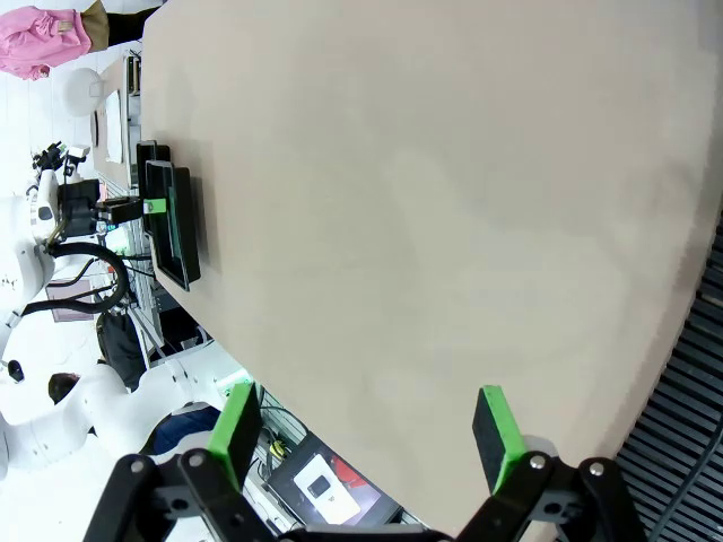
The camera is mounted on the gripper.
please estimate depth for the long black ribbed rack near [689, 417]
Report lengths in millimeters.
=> The long black ribbed rack near [689, 417] appears at a camera distance of 152mm.
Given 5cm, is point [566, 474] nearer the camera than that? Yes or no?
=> no
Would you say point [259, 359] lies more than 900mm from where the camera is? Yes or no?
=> no
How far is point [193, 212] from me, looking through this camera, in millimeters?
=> The camera is separated from point [193, 212] by 594mm.
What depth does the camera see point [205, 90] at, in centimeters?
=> The z-distance from the camera to point [205, 90] is 48.1cm.
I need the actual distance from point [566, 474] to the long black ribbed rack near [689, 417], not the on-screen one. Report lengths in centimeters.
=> The distance separating point [566, 474] and the long black ribbed rack near [689, 417] is roughly 13.5cm.
